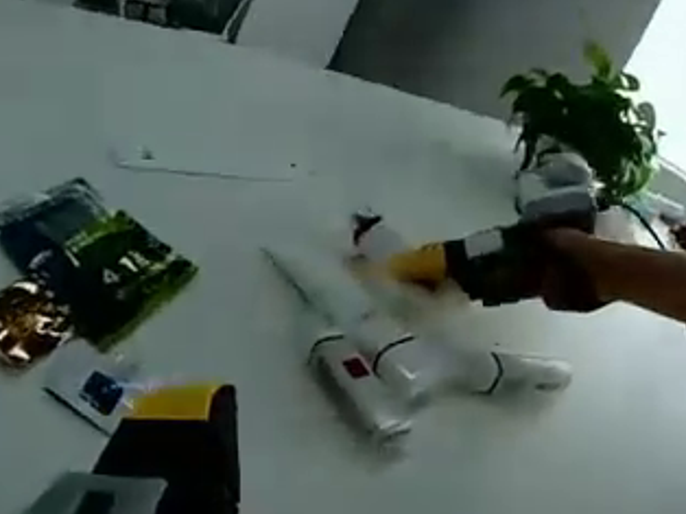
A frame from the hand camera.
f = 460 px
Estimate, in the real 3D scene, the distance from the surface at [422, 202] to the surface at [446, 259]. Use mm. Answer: About 306 mm apart.
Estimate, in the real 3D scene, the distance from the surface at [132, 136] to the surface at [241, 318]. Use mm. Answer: About 281 mm apart.
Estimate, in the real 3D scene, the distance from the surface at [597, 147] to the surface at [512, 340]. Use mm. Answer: About 630 mm apart.
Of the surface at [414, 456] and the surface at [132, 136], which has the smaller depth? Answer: The surface at [414, 456], it seems.
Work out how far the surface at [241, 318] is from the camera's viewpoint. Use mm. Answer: The camera is 347 mm from the surface at [241, 318].
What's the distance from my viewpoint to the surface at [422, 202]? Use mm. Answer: Maybe 667 mm.
